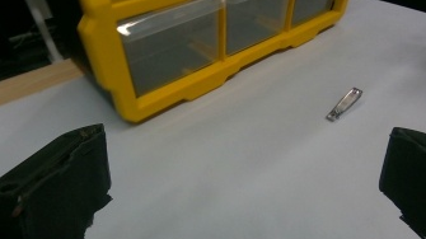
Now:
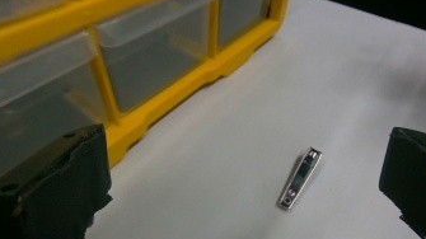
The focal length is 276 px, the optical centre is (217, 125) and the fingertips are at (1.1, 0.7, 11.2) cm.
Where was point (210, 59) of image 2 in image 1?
[285, 32]
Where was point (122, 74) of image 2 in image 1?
[232, 26]
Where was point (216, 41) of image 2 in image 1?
[291, 19]
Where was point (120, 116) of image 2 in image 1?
[225, 56]
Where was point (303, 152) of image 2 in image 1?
[348, 91]
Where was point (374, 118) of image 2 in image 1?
[411, 81]
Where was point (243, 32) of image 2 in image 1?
[311, 17]
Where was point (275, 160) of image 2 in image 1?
[327, 96]
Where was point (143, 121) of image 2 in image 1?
[237, 62]
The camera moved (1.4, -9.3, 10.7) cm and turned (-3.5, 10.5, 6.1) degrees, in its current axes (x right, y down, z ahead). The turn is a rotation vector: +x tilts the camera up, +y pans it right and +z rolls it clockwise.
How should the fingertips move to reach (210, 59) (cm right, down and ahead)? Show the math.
Same point in image 1: (285, 32)
Lens distortion: small
Without the rotation = (285, 32) rotated by (3.5, -10.5, -6.1) degrees = (223, 11)
Shift in y = 11 - 59 = -48 px
Pixels from centre = 11 - 125 = -114 px
Depth = (focal length · move down - pixels from centre · move ahead) / shift = (276 · (-9.3) - (-114) · 10.7) / (-48) = (-2566.8 - (-1219.8)) / (-48) = -1347 / (-48) = 28.1 cm
Right of the camera = (x - centre x) · depth / focal length = (210 - 217) · 28.1 / 276 = -0.7 cm
Down from the camera = (y - centre y) · depth / focal length = (59 - 125) · 28.1 / 276 = -6.7 cm
Offset = (right, down, depth) - fingertips = (-0.7, -6.7, 28.1) - (1.1, 0.7, 11.2) = (-1.8, -7.4, 16.9) cm
Between the fingers? no
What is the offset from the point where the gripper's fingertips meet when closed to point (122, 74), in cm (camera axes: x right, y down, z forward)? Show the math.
Same point in image 1: (232, 26)
Lens distortion: small
Without the rotation = (232, 26) rotated by (3.5, -10.5, -6.1) degrees = (169, 7)
Shift in y = 7 - 74 = -67 px
Pixels from centre = 7 - 125 = -118 px
Depth = (focal length · move down - pixels from centre · move ahead) / shift = (276 · (-9.3) - (-118) · 10.7) / (-67) = (-2566.8 - (-1262.6)) / (-67) = -1304.2 / (-67) = 19.5 cm
Right of the camera = (x - centre x) · depth / focal length = (122 - 217) · 19.5 / 276 = -6.7 cm
Down from the camera = (y - centre y) · depth / focal length = (74 - 125) · 19.5 / 276 = -3.6 cm
Offset = (right, down, depth) - fingertips = (-6.7, -3.6, 19.5) - (1.1, 0.7, 11.2) = (-7.8, -4.3, 8.3) cm
Between the fingers? no
